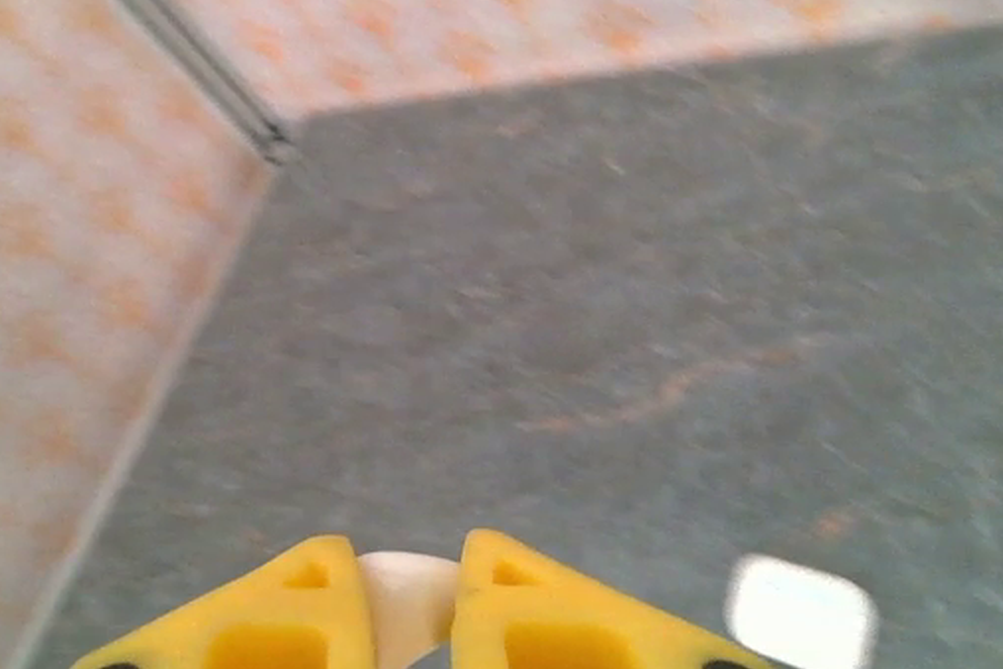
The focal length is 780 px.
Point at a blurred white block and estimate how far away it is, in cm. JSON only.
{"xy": [800, 616], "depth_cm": 35.1}
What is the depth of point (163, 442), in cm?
66.8
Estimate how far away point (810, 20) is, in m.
0.552
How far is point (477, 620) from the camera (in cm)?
7.0
